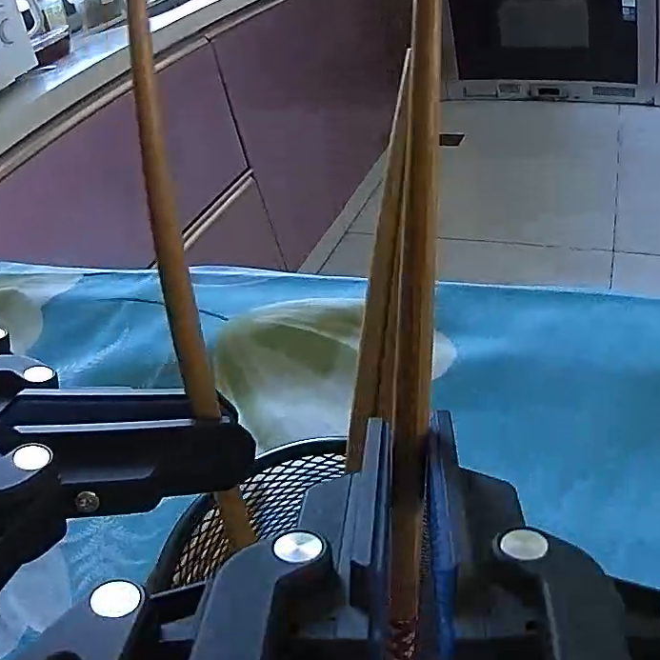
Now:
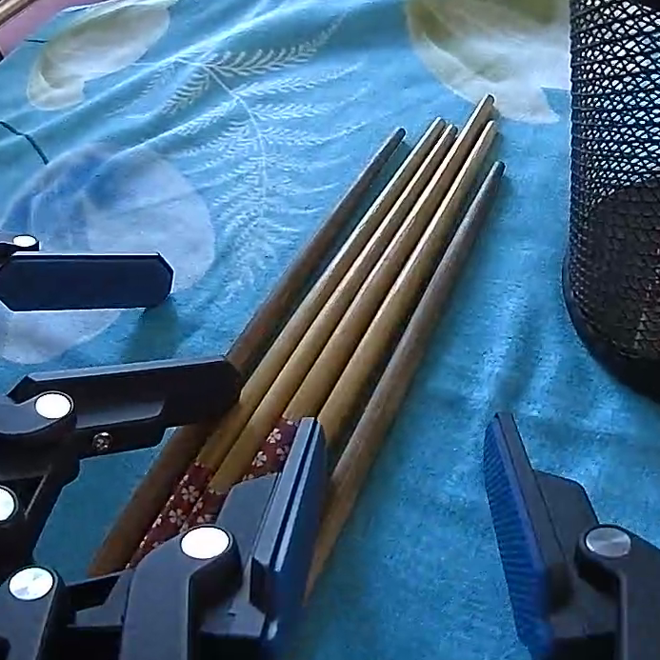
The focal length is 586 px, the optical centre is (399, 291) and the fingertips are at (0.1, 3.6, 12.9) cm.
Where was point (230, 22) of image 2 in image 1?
[88, 341]
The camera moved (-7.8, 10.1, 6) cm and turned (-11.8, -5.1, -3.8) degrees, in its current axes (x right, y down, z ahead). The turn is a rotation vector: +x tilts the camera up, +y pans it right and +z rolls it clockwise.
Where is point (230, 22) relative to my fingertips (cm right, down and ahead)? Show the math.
Match in image 1: (88, 341)
Lens distortion: too large to triangulate
Estimated depth ≈ 29.5 cm
Right of the camera ≈ -9.5 cm
Down from the camera ≈ -15.1 cm
Offset = (right, down, depth) − fingertips = (-9.5, -15.1, 29.5) − (0.1, 3.6, 12.9) = (-9.6, -18.7, 16.6) cm
Between the fingers? no
